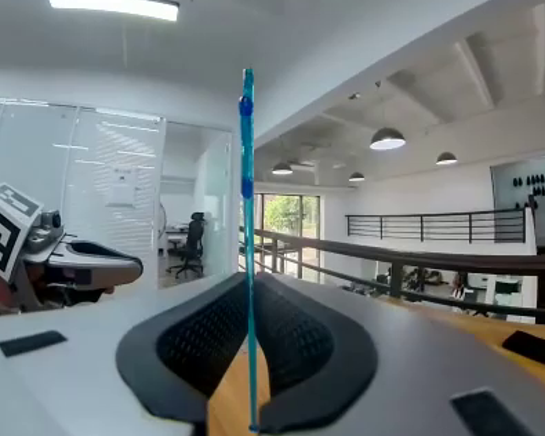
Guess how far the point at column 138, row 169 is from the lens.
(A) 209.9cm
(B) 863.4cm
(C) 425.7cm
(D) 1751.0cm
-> A
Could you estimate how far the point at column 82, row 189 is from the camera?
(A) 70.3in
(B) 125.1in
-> A
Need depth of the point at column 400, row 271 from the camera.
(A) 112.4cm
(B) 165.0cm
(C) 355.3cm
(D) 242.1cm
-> A
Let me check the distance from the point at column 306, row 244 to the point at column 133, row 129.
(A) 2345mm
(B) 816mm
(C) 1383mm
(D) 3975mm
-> A
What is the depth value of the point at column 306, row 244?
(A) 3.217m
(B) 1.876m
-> B
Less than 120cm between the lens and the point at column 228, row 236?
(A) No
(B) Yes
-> A
